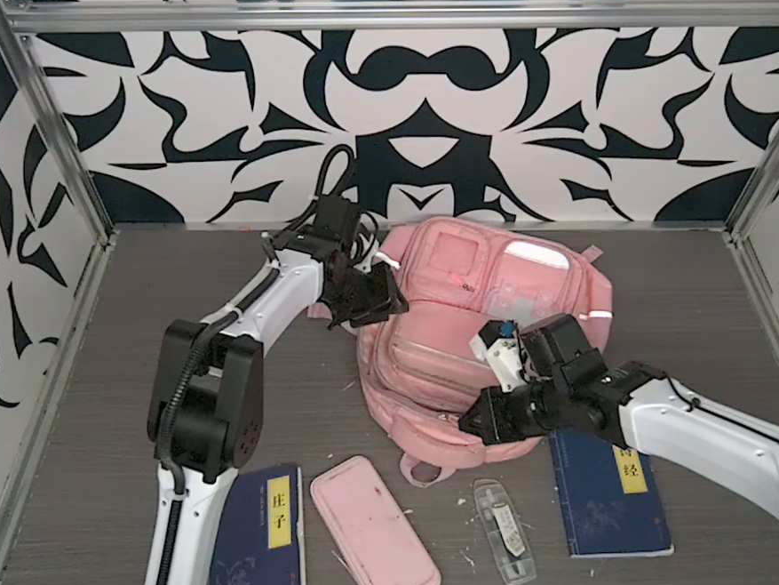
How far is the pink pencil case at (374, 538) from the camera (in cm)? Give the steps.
Actual span ≈ 9.4 cm
Opposite edges: (342, 557), (407, 518)
Span in the image = √((407 − 342)² + (557 − 518)²) = 76 px
Focal length ≈ 670 px
Distance = focal length × actual span / span in the image = 670 × 9.4 / 76 = 82.9 cm
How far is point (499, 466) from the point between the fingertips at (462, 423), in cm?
10.1
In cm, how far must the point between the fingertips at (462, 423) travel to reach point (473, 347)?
10.7
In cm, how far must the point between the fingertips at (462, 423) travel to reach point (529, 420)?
13.1
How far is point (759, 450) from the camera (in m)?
0.521
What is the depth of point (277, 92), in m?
1.078
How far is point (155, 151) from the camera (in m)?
1.157
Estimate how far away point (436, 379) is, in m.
0.964
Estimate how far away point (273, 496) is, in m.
0.893
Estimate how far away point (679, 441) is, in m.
0.588
